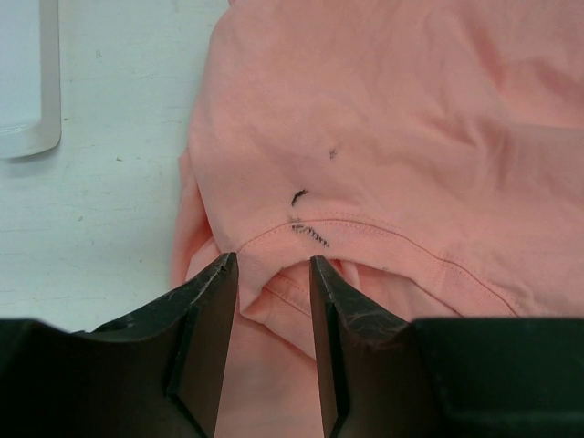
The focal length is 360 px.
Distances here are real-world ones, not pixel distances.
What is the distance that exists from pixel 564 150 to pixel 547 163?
14 millimetres

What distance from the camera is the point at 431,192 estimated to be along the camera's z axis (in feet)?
0.681

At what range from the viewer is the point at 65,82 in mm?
241

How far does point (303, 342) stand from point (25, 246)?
17.5cm

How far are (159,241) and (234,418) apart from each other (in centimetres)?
10.7

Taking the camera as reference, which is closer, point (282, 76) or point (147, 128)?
point (282, 76)

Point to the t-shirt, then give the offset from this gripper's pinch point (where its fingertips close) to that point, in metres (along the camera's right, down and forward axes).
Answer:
[383, 119], offset (0.064, -0.078, 0.063)

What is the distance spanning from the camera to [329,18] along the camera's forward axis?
0.223m

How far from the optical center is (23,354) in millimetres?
35

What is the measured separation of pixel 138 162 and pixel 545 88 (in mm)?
266

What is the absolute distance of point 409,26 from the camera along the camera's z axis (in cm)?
22.6

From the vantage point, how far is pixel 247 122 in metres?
0.200

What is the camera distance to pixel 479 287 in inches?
7.45

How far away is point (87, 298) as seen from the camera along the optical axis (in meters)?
0.206

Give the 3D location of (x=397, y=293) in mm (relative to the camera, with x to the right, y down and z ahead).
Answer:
(60, 38, 191)

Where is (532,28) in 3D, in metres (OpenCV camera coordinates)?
(0.159, -0.125, 0.228)

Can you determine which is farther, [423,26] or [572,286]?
[423,26]

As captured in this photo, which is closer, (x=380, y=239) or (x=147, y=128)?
(x=380, y=239)
